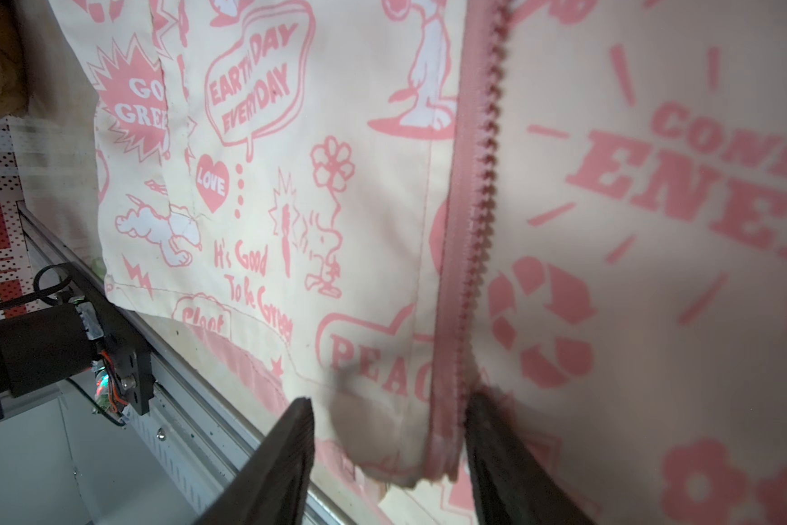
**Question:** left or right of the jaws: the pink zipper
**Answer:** Right

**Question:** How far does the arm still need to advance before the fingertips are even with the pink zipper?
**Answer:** Around 0.6 inches

